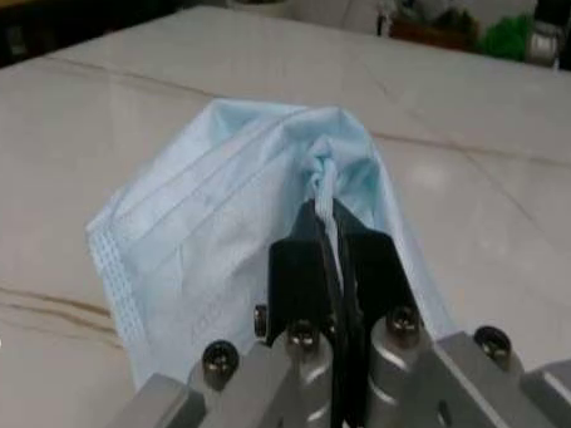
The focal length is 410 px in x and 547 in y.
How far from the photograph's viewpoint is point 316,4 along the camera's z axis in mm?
2486

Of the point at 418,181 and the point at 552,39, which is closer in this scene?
the point at 418,181

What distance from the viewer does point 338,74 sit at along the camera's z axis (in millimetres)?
613

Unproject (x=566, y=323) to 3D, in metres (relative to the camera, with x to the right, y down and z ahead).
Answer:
(0.186, 0.054, 0.270)

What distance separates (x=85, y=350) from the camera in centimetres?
26.0

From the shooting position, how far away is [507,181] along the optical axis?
15.62 inches

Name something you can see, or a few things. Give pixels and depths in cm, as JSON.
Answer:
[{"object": "light-blue face mask", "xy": [227, 237], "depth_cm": 15.5}]

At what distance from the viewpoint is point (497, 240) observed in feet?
1.094

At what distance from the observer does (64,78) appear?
24.40 inches

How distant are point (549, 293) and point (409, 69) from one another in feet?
1.296

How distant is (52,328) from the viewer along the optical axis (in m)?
0.274

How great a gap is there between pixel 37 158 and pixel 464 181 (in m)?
0.450

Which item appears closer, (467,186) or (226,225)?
(226,225)

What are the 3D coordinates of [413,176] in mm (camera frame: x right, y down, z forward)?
(126, -27, 404)

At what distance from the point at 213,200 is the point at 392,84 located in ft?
1.569

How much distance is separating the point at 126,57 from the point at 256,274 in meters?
0.640

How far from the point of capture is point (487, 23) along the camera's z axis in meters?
2.064

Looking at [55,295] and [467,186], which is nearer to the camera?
[55,295]
